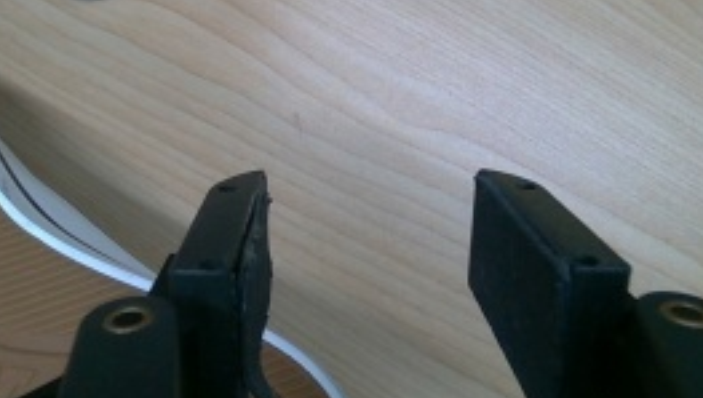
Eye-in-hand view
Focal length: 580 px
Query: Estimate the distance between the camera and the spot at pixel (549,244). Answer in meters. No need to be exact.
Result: approx. 0.08 m
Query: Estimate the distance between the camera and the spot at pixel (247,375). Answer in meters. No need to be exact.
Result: approx. 0.08 m
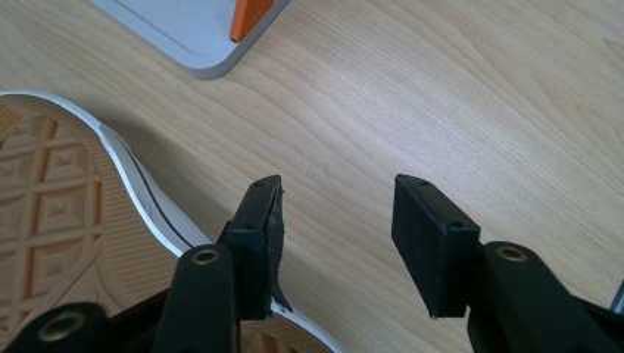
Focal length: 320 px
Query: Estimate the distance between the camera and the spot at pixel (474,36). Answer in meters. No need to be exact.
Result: approx. 0.22 m
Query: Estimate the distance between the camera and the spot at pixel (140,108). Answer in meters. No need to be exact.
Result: approx. 0.20 m
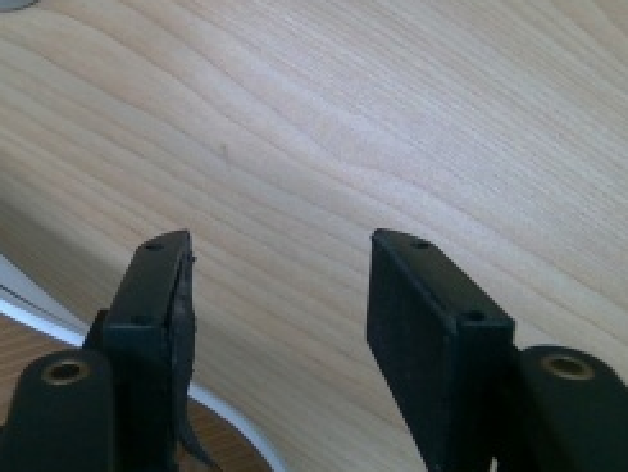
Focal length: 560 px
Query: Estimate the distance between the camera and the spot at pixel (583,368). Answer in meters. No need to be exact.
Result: approx. 0.07 m
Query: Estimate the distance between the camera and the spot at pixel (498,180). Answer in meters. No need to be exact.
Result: approx. 0.21 m
